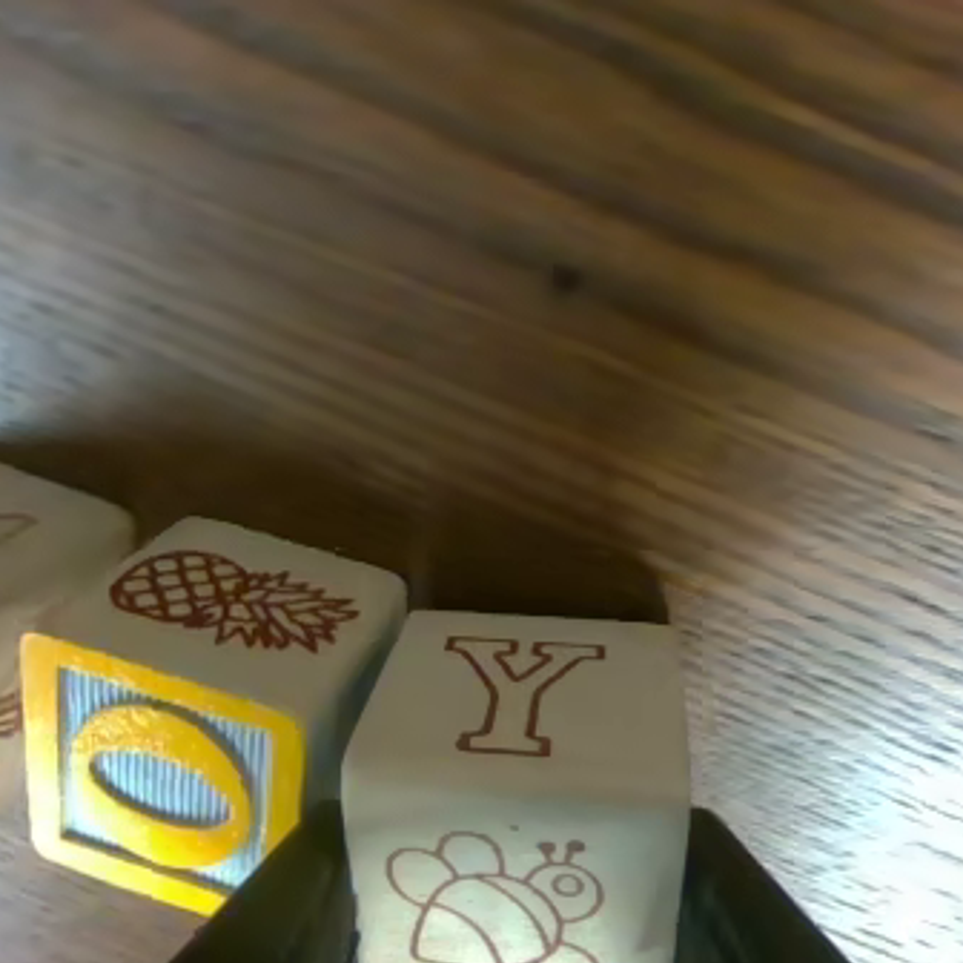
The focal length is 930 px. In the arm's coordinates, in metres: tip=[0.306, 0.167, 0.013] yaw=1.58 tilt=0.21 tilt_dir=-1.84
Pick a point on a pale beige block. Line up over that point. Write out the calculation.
Pale beige block: pixel (520, 803)
Spot straight below the gripper: (508, 853)
Gap right in the picture ≈ 0.003 m
Gap up in the picture ≈ 0.015 m
Picture right, in the arm's axes = (cos(yaw), sin(yaw)) = (cos(1.58), sin(1.58)) = (-0.009, 1.000)
Picture up, in the arm's axes = (-sin(yaw), cos(yaw)) = (-1.000, -0.009)
Move = gap right × picture right + gap up × picture up = 0.003 × (-0.009, 1.000) + 0.015 × (-1.000, -0.009) = (-0.015, 0.003) m
Goal = tip + move = (0.306, 0.167) + (-0.015, 0.003) = (0.291, 0.170) m
Length of the move = √((-0.015)² + 0.003²) = 0.015 m
Already lined up (within 0.02 m)? 0.015 < 0.02, so yes
